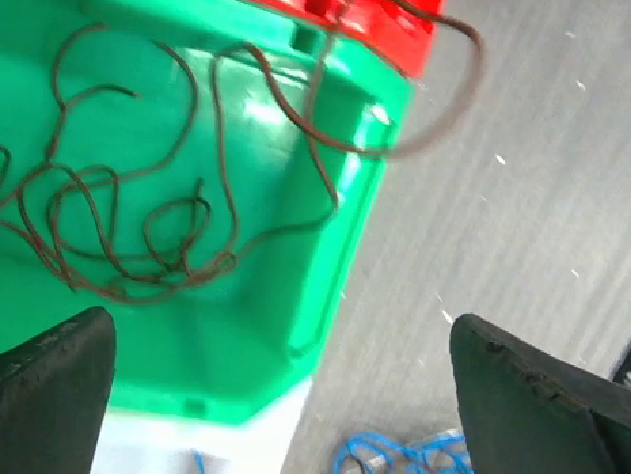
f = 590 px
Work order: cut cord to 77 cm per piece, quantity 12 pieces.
Query: Estimate depth: the point at 293,270.
Result: 0.220 m
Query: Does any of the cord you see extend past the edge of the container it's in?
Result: Yes, it does.
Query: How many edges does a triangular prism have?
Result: Nine edges
Query: Is the point at 619,139 less than 0.5 m from the camera? True or false?
Result: True
Query: If you measured from the camera, would the green bin located at 258,327 or the point at 48,38 be closer?
Result: The point at 48,38
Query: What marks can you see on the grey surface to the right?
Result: It has small, bright white flecks scattered across it.
Query: the depth at the point at 478,299?
Result: 0.290 m
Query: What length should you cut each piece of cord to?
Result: 77 cm
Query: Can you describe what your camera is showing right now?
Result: A green plastic bin holds a tangle of thin brown cord, with something red at its top edge, blue cord near the bottom, and dark gripper fingers at both sides.
